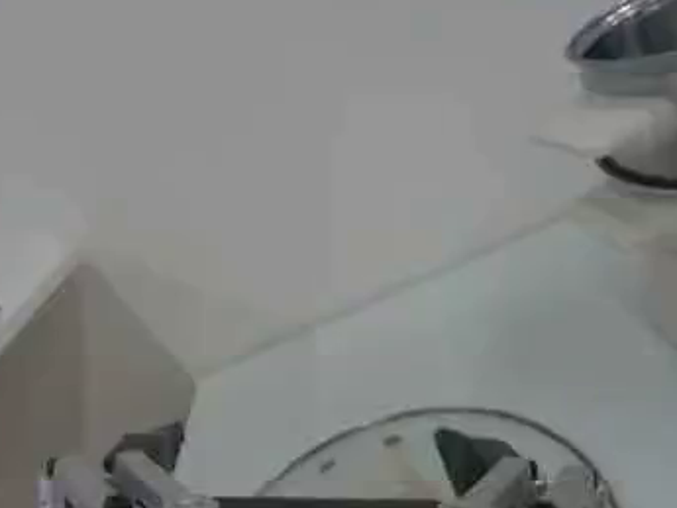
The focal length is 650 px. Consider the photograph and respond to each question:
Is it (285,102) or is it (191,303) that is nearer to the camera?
(285,102)

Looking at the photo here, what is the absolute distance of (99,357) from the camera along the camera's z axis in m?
0.756

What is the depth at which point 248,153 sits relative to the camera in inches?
27.24

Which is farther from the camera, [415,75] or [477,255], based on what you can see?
[477,255]

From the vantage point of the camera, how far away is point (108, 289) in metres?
0.730

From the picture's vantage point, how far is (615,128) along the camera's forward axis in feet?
1.158

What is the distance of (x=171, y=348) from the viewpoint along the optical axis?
0.763 meters

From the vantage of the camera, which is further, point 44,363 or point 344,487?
point 44,363

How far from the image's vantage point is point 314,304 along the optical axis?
758mm

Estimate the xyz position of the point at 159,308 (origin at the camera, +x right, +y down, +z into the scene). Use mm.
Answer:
(-210, 65, 743)

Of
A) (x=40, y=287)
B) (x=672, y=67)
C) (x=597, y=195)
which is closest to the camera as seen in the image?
(x=672, y=67)

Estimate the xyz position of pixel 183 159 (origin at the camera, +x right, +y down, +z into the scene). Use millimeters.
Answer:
(-168, -101, 688)

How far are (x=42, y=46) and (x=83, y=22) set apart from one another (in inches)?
1.95

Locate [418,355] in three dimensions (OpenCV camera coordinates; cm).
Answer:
(7.4, 9.6, 61.6)

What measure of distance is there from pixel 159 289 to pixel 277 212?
6.49 inches

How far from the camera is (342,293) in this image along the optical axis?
755 millimetres

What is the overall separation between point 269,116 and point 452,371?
32.0cm

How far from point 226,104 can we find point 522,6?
0.311 metres

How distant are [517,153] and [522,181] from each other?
0.103ft

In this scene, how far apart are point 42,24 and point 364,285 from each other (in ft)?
1.437

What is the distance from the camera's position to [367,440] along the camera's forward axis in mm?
516

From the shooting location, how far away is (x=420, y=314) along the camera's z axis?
2.243 feet

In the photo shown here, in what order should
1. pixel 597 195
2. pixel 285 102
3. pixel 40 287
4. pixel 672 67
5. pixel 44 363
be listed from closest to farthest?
1. pixel 672 67
2. pixel 597 195
3. pixel 40 287
4. pixel 285 102
5. pixel 44 363
